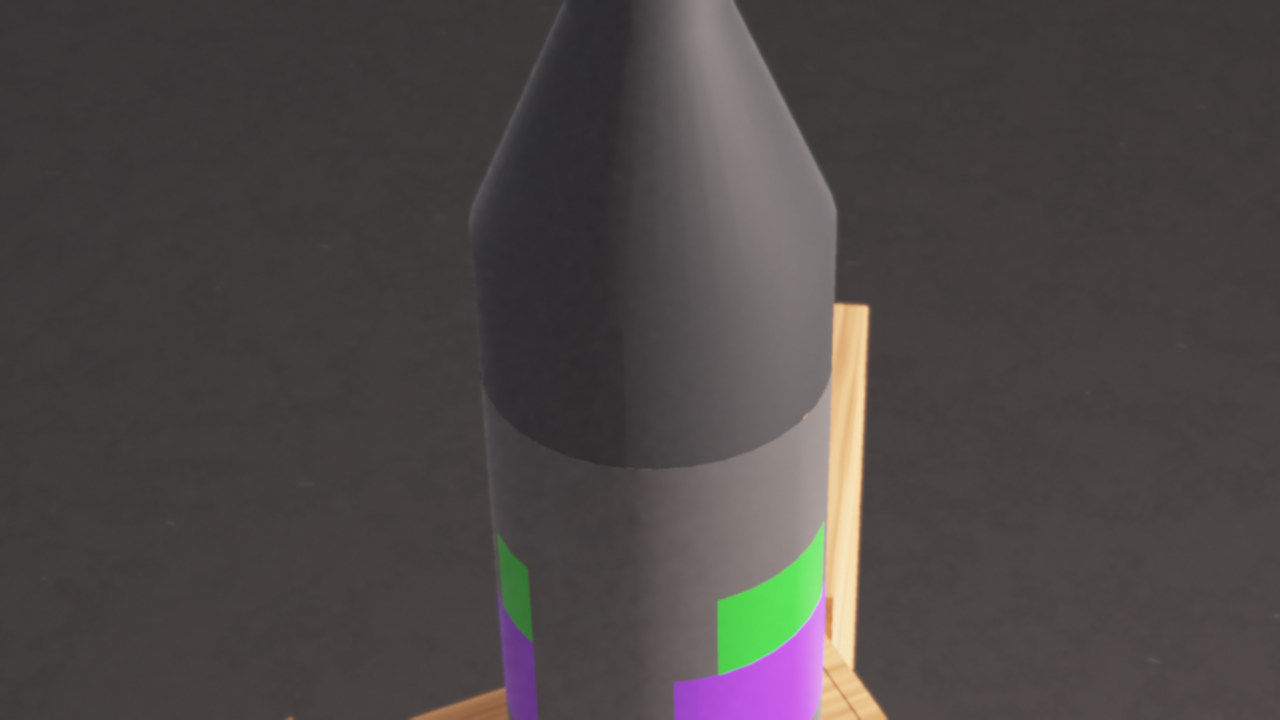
So how far away from us is the surface at x=791, y=650 in this picture?
Maybe 55 cm.
Depth of the surface at x=333, y=61 from the viewer?
The depth is 191 cm.
Depth of the surface at x=883, y=141 minus depth of the surface at x=664, y=234?
Roughly 133 cm.
ok so the surface at x=471, y=95 and the surface at x=954, y=597, which one is further away from the camera in this shot
The more distant is the surface at x=471, y=95.
Tell me if the surface at x=383, y=293 is beyond 80 cm from the camera. Yes or no?
Yes
